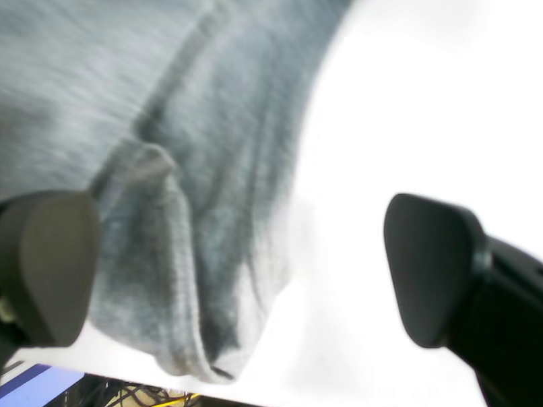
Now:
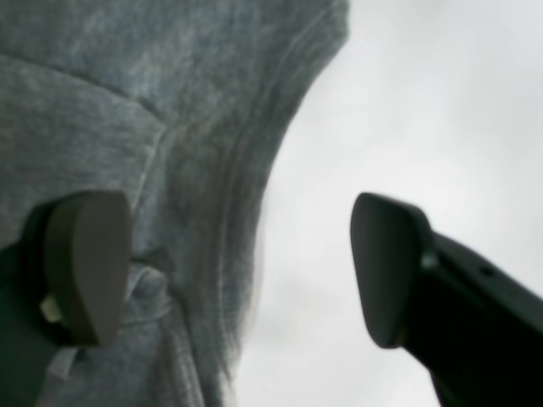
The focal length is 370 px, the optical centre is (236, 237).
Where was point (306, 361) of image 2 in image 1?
[366, 322]
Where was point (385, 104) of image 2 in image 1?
[427, 21]
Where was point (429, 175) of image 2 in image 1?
[487, 93]
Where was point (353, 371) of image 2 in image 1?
hidden
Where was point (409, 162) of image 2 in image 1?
[462, 82]
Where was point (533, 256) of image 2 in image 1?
out of view
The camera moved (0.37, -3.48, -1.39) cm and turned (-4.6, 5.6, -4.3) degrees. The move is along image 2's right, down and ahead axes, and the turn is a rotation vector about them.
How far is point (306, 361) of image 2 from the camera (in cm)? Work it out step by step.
Same point in image 1: (366, 322)
Lens distortion: small
Without the rotation = (366, 322) rotated by (4.6, -5.6, 4.3) degrees = (320, 297)
Parallax in y = 297 − 361 = -64 px
Pixels from centre = 297 − 237 = 60 px
Depth = (focal length × move down − pixels from centre × move ahead) ÷ parallax = (370 × (-3.48) − 60 × (-1.39)) ÷ (-64) = (-1287.6 − (-83.4)) ÷ (-64) = -1204.2 ÷ (-64) = 18.8 cm
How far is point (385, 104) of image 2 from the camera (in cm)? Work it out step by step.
Same point in image 1: (427, 21)
Lens distortion: small
Without the rotation = (427, 21) rotated by (4.6, -5.6, 4.3) degrees = (408, 5)
Parallax in y = 5 − 104 = -99 px
Pixels from centre = 5 − 237 = -232 px
Depth = (focal length × move down − pixels from centre × move ahead) ÷ parallax = (370 × (-3.48) − (-232) × (-1.39)) ÷ (-99) = (-1287.6 − 322.48) ÷ (-99) = -1610.08 ÷ (-99) = 16.3 cm
